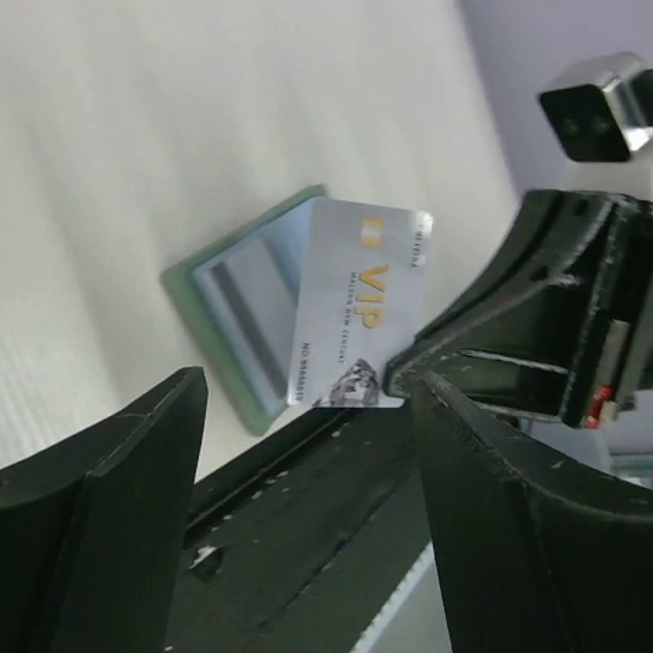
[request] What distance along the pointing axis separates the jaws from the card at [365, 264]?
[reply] Approximately 7.3 cm
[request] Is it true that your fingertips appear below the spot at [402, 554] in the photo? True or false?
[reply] False
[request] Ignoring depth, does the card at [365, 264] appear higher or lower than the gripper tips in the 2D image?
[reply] Higher
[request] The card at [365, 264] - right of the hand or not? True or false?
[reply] True
